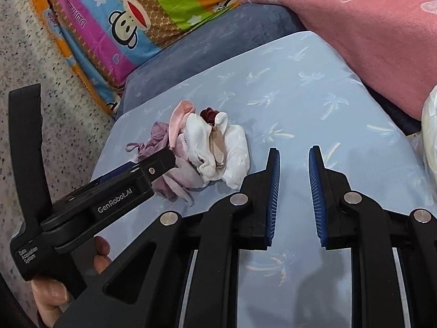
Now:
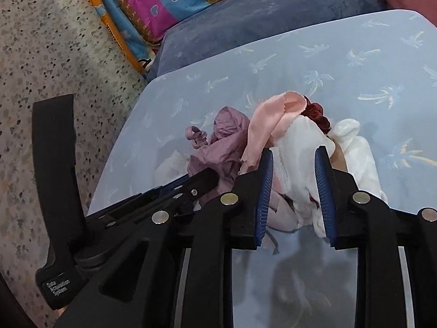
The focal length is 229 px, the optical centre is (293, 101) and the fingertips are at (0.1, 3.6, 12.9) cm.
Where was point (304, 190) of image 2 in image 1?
[195, 154]
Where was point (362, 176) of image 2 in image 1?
[234, 147]
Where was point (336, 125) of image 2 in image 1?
[215, 118]
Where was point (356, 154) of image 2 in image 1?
[233, 135]
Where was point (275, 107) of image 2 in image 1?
[179, 111]
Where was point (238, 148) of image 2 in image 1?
[165, 145]
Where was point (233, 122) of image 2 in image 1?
[162, 131]
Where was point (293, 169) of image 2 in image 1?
[190, 143]
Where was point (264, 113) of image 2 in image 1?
[175, 116]
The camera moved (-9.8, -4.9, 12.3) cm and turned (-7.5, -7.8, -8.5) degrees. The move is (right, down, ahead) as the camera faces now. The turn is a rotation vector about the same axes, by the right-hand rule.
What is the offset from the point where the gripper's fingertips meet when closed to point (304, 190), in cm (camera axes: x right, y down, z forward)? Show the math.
Match in image 1: (195, 154)
Lens distortion: noticeable, but triangulation still works here
Without the rotation = (195, 154) rotated by (7.5, 7.8, 8.5) degrees = (227, 110)
Shift in y = 110 - 190 = -80 px
Pixels from centre = 110 - 101 = 9 px
Depth = (focal length × move down - pixels from centre × move ahead) / shift = (229 × (-4.9) - 9 × 12.3) / (-80) = (-1122.1 - 110.7) / (-80) = -1232.8 / (-80) = 15.4 cm
Right of the camera ≈ 0.8 cm
Down from the camera ≈ 6.3 cm
From the fingertips = (right, down, depth) - fingertips = (0.8, 6.3, 15.4) - (0.1, 3.6, 12.9) = (0.7, 2.7, 2.5) cm
Is that point where the fingertips would close? no
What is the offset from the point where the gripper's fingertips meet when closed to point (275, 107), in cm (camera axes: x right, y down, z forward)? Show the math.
Match in image 1: (179, 111)
Lens distortion: too large to triangulate
Depth by eye ≈ 17.6 cm
Right of the camera = (x - centre x) × depth / focal length = (275 - 293) × 17.6 / 229 = -1.4 cm
Down from the camera = (y - centre y) × depth / focal length = (107 - 101) × 17.6 / 229 = 0.5 cm
From the fingertips = (right, down, depth) - fingertips = (-1.4, 0.5, 17.6) - (0.1, 3.6, 12.9) = (-1.5, -3.1, 4.7) cm
Is that point where the fingertips would close? no
